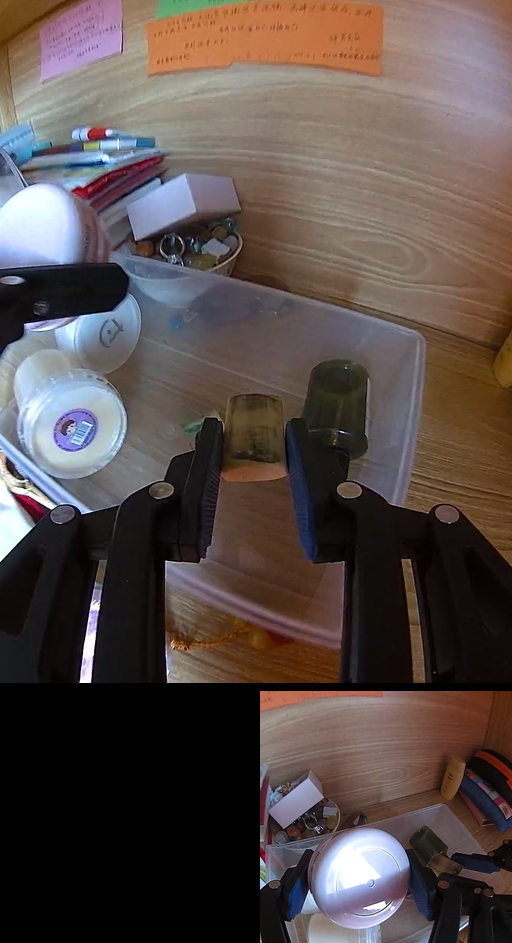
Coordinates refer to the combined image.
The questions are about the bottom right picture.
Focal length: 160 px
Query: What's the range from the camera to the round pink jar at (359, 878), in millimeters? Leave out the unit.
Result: 85
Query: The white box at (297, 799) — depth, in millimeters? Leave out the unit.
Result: 176
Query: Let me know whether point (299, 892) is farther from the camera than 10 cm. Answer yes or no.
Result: No
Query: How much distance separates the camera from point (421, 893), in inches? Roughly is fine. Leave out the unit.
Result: 3
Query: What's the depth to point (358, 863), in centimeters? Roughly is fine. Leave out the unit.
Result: 8
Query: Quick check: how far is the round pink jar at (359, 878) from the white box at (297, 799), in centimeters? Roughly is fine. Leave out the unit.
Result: 14
